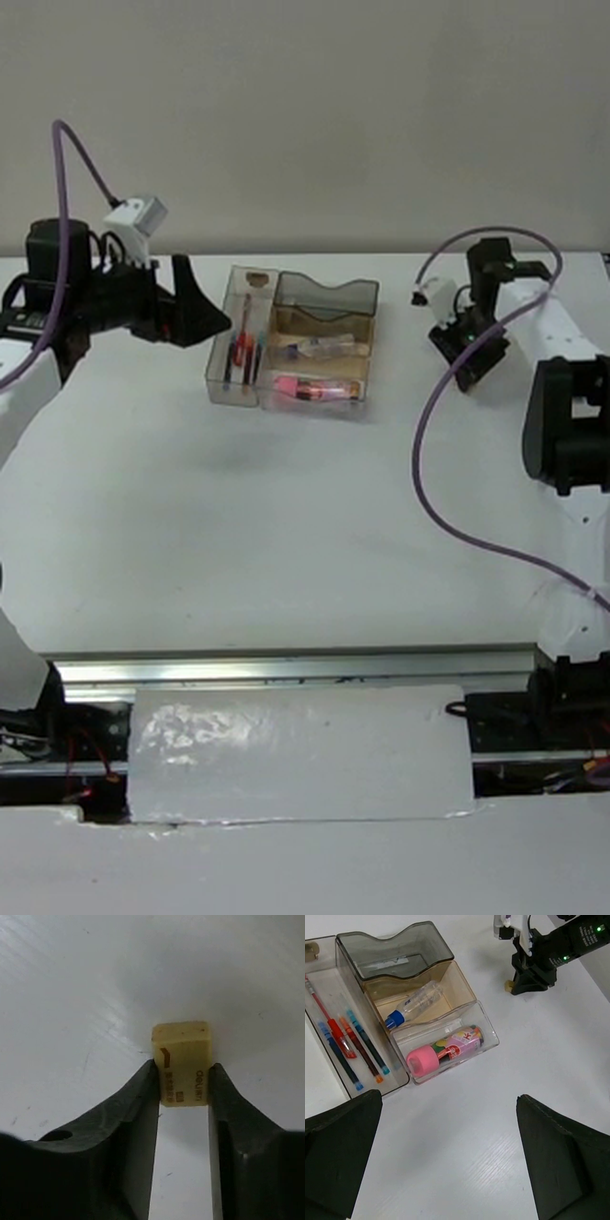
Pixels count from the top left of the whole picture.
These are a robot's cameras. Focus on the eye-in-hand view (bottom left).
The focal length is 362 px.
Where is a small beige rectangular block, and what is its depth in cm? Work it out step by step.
Position in the image: (183, 1052)
Endpoints: (156, 1064), (212, 1063)
Span in pixels = sqrt((212 - 156)^2 + (1064 - 1063)^2) = 56 px
Actual span: about 2.2 cm
Distance from the camera = focal length * actual span / span in pixels = 362 * 2.2 / 56 = 14.2 cm
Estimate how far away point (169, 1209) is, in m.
0.213
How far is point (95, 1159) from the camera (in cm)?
5.8
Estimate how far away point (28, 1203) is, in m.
0.043
